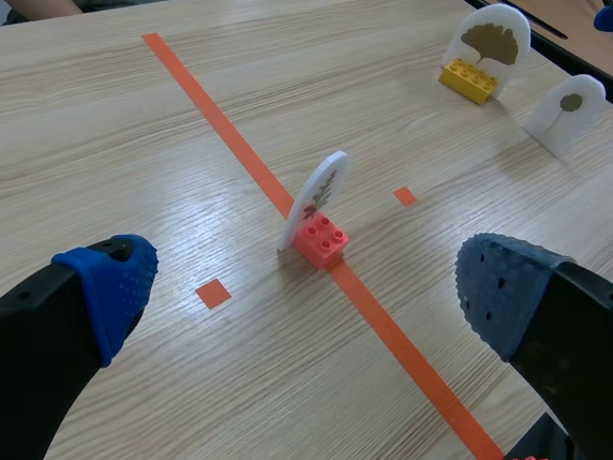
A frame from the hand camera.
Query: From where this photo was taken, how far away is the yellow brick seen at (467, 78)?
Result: About 52.8 centimetres.
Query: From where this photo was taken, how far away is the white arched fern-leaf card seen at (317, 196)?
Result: About 31.5 centimetres.
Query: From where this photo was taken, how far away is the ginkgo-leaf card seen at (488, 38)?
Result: About 51.3 centimetres.
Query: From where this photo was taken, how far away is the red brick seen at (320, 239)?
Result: About 34.3 centimetres.
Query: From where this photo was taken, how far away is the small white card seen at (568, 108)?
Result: About 47.4 centimetres.
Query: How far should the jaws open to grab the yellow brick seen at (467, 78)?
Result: About 4.0 centimetres.
